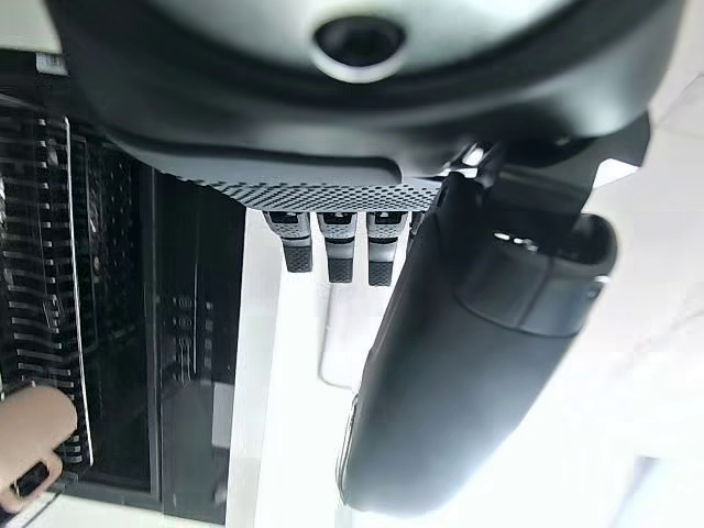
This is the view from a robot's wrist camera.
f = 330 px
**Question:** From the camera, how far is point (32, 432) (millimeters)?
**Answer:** I'd estimate 339 millimeters.

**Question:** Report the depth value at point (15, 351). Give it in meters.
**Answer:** Roughly 0.433 meters from the viewpoint.

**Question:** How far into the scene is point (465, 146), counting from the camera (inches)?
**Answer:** About 2.4 inches from the camera.

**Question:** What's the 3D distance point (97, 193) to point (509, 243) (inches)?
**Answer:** They're about 19.3 inches apart.

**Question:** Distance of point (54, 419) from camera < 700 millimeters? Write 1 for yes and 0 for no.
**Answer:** 1

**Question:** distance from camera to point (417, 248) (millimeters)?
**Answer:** 76 millimeters.

